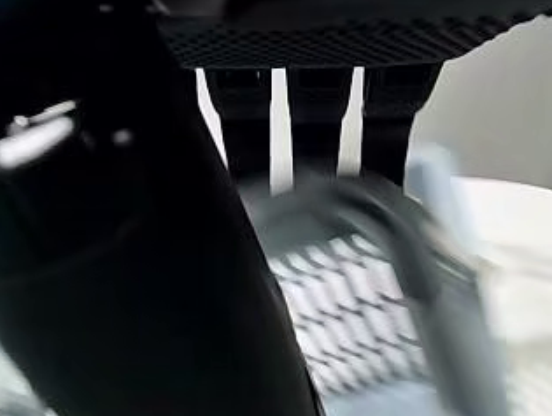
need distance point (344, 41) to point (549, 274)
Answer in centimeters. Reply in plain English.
Best guess: 42.7cm.
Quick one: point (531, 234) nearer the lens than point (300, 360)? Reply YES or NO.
NO
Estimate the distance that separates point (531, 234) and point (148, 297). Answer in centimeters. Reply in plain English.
It's about 48.0cm.
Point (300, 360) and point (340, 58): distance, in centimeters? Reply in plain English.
Around 4.5cm.
